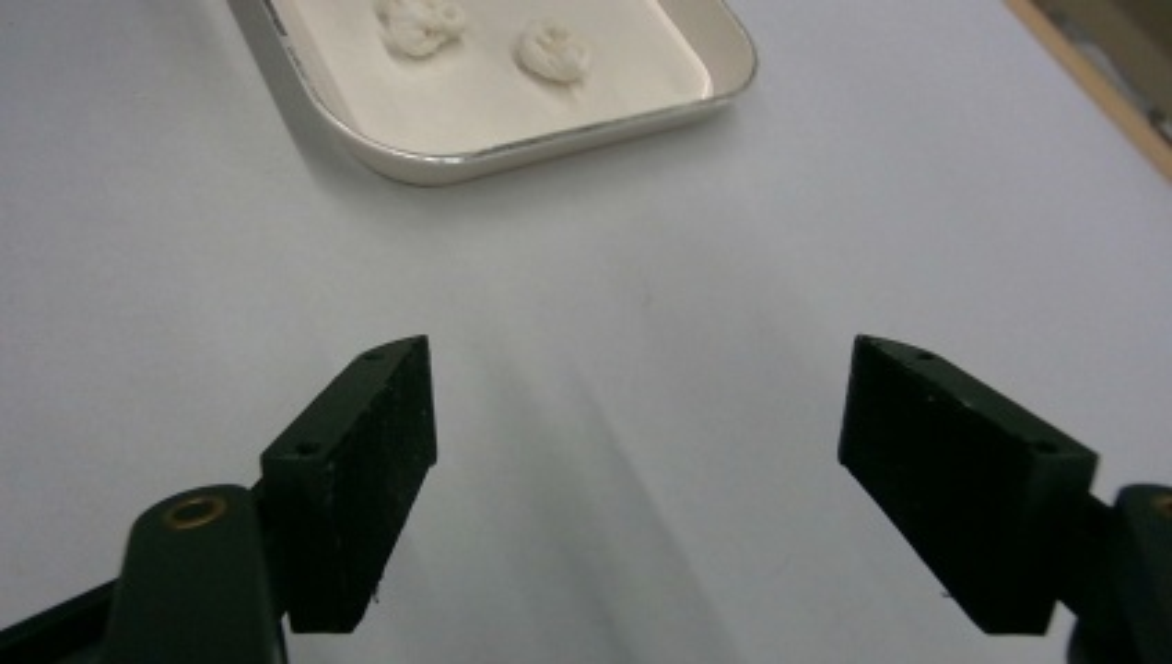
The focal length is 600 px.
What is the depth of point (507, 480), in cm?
13.7
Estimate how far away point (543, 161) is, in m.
0.182
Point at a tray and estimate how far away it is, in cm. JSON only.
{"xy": [446, 117], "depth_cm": 17.5}
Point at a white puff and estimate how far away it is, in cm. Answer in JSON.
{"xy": [551, 48], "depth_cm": 18.9}
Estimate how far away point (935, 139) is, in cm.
25.4
